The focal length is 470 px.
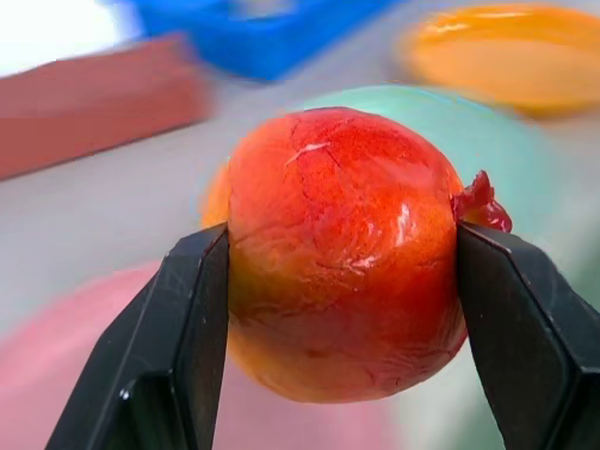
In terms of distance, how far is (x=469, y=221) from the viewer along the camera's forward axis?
0.330ft

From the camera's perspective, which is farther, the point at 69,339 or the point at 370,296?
the point at 69,339

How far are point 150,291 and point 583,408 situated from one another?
6.4 centimetres

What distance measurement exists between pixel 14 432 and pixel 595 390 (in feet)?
0.735

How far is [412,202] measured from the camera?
0.092 meters

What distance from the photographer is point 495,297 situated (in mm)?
79

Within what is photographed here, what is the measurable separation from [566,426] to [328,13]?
0.423 m

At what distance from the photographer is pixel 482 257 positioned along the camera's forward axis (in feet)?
0.276

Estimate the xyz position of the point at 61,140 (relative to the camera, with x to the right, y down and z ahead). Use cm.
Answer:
(-18.8, -6.7, 37.1)

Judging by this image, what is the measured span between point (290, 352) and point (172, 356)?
0.126ft

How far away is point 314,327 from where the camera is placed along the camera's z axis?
9.2 cm

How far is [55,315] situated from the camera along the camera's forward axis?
0.234 meters

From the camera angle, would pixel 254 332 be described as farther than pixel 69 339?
No

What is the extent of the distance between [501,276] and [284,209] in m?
0.040

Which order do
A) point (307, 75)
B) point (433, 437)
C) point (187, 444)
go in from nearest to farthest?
point (187, 444) → point (433, 437) → point (307, 75)

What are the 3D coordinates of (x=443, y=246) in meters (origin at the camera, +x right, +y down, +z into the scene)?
(0.028, 0.004, 0.093)

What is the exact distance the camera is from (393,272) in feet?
0.290

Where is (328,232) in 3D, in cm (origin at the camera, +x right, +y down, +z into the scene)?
(0.5, 0.1, 8.8)

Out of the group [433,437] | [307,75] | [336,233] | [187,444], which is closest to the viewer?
[187,444]

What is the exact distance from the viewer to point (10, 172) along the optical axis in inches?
14.58

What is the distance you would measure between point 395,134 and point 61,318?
202 mm

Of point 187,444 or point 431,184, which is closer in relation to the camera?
point 187,444

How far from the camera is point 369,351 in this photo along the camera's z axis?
94mm
